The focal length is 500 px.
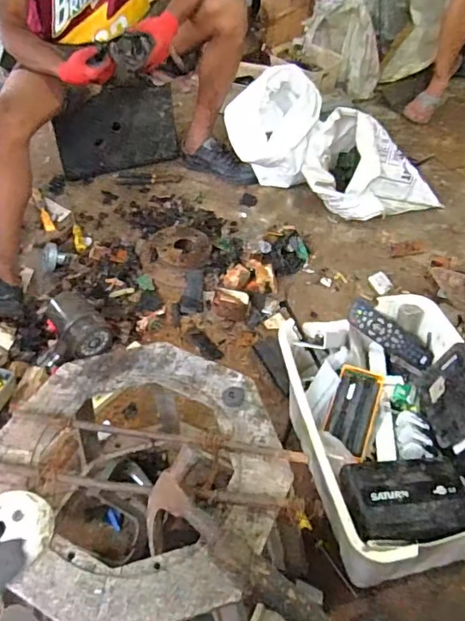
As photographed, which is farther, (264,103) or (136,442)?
(264,103)

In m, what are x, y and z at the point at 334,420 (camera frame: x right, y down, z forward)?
(0.172, 0.187, 0.865)

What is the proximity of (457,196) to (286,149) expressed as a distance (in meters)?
0.561

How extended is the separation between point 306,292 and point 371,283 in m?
0.166

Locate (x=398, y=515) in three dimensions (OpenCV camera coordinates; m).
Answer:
(0.234, 0.289, 0.728)

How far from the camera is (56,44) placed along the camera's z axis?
56.04 inches

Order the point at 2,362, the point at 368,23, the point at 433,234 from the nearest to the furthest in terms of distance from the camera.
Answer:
the point at 2,362 → the point at 433,234 → the point at 368,23

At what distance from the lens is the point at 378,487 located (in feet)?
2.455

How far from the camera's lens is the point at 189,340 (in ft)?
4.104

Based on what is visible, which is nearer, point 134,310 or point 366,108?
point 134,310

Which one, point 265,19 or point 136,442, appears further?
point 265,19

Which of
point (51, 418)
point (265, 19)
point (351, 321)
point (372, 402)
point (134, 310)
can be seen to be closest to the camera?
point (51, 418)

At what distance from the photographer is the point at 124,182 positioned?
5.431 feet

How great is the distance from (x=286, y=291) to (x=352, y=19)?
47.92 inches

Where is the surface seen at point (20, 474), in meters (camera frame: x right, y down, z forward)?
(-0.280, 0.216, 0.654)

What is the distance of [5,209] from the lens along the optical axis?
127.2 centimetres

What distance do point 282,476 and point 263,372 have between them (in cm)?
52.8

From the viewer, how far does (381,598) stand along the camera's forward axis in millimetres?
883

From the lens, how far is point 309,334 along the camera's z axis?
995 millimetres

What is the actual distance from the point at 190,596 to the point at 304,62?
197.6 cm

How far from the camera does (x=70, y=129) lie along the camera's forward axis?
1.562m

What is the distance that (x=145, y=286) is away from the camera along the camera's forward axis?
4.370ft

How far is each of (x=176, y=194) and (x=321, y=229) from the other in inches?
19.14
